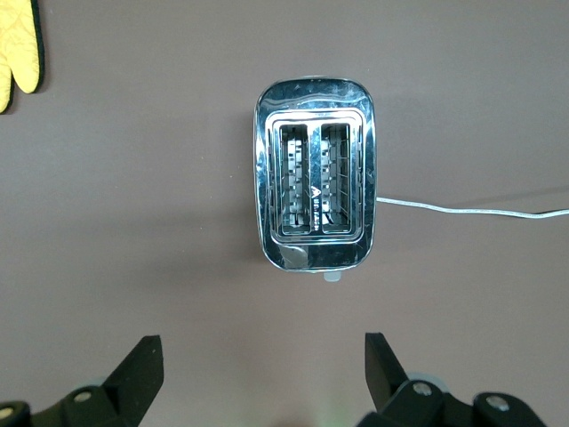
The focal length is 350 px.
[request] What's the depth of the surface at (338, 301) in this frame? (in mm) A rough figure will do.
[reply] 651
[request] How far away does the surface at (111, 31) sit from the point where this was shot? (in mm) A rough figure will do.
[reply] 572
[request] Which of these two is further from the camera: the toaster at (315, 187), the surface at (212, 122)?
[reply] surface at (212, 122)
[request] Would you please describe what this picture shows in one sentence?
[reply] A shiny metal two-slot toaster with a white cord sits on a plain grey-brown surface, seen from above, with part of a yellow mitt-like item in the top left corner and two black gripper fingers at the bottom.
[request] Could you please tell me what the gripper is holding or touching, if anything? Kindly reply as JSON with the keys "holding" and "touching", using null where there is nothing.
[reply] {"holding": null, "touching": null}
[request] Is the surface at (131, 88) less than 200 mm away from where the picture was taken? Reply YES or NO.
[reply] NO
